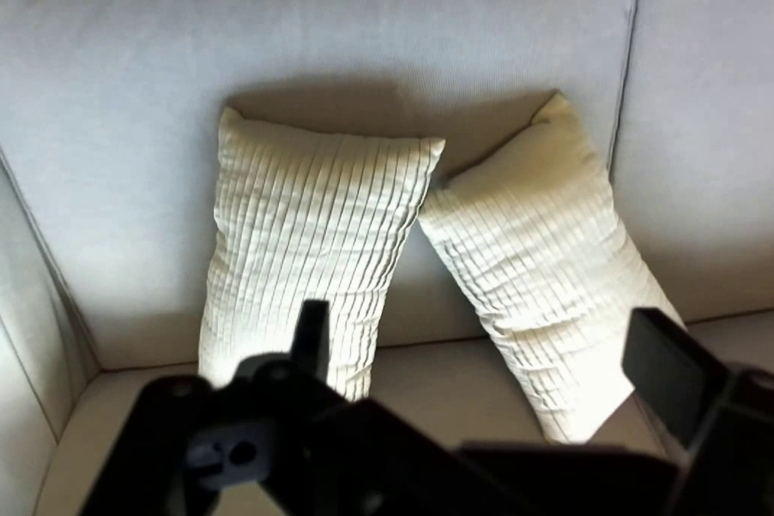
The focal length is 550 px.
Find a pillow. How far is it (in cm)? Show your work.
Pixel: (532, 244)
Edges: (490, 157), (630, 391)
Size in pixels = √((630 - 490)² + (391 - 157)²) = 273 px
Actual size ≈ 37.1 cm
Depth = focal length · actual size / size in pixels = 550 · 37.1 / 273 = 74.7 cm
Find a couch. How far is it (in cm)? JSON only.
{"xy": [53, 99], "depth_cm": 71.8}
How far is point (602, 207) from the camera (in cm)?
71.9
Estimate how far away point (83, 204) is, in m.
0.785
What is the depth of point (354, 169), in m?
0.680
